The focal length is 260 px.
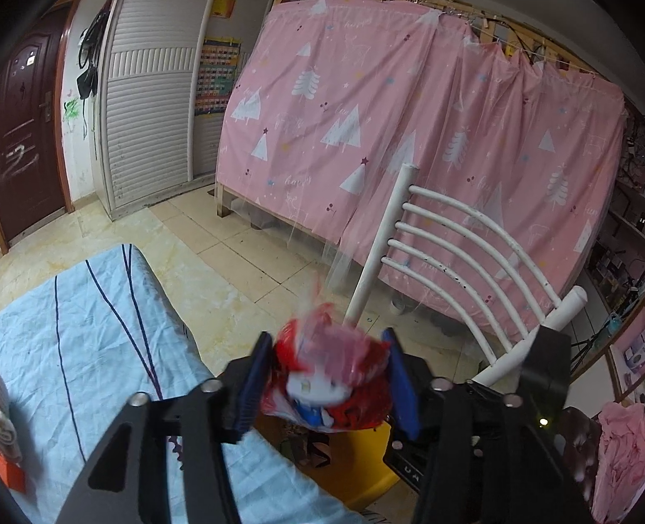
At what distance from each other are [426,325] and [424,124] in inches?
39.09

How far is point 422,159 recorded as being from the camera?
90.9cm

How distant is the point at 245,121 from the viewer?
1.24 meters

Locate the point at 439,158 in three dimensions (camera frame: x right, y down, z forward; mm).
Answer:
(477, -428, 907)

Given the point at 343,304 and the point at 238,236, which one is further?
the point at 238,236

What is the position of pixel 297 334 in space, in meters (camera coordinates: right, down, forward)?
(-0.010, 0.030, 0.103)

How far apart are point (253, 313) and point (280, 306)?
0.446ft

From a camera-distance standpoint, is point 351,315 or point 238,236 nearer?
point 351,315

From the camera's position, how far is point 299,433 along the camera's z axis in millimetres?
386

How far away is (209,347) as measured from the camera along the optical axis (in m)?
0.93

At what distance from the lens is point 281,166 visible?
4.073ft

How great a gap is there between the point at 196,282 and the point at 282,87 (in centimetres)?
109.8

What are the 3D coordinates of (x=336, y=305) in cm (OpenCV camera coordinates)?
(7.0, 21.2, 123.0)

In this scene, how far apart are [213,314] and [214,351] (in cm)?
19.5

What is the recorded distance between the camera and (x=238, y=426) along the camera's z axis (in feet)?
0.20

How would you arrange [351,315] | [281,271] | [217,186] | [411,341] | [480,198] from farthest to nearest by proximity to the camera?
1. [217,186]
2. [281,271]
3. [411,341]
4. [480,198]
5. [351,315]

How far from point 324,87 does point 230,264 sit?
1.04m

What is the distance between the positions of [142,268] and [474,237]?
1.427 ft

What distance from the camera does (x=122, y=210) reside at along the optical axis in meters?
1.43

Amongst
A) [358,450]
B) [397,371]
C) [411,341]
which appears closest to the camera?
[397,371]

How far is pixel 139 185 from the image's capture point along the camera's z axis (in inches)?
58.03

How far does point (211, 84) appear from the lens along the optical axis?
1.53 metres

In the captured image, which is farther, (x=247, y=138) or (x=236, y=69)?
(x=236, y=69)
